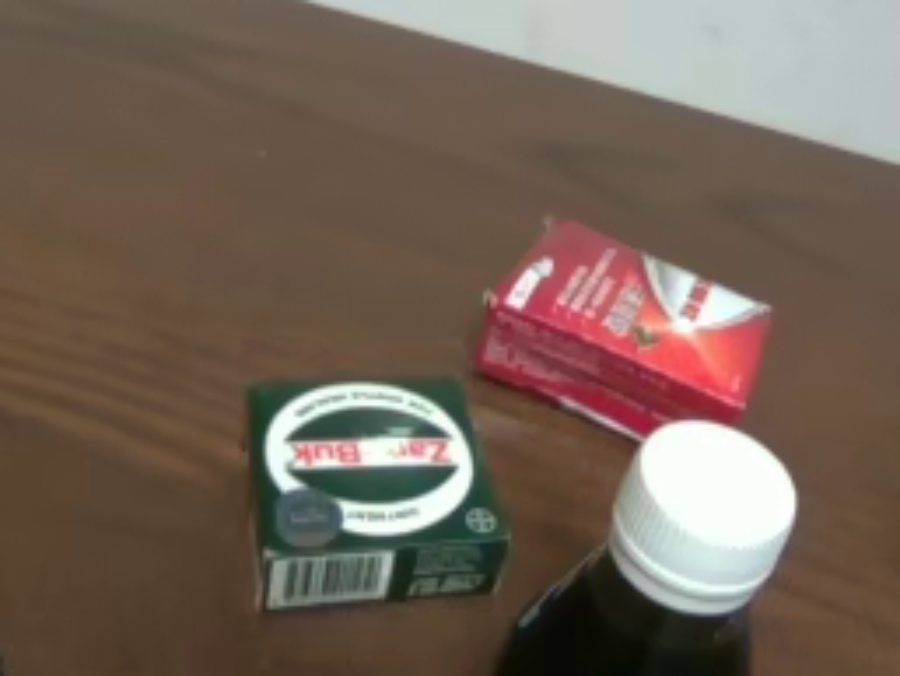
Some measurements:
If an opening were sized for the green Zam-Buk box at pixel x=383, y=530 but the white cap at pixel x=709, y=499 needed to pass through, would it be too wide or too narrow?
too wide
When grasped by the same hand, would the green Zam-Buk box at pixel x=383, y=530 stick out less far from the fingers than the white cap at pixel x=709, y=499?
no
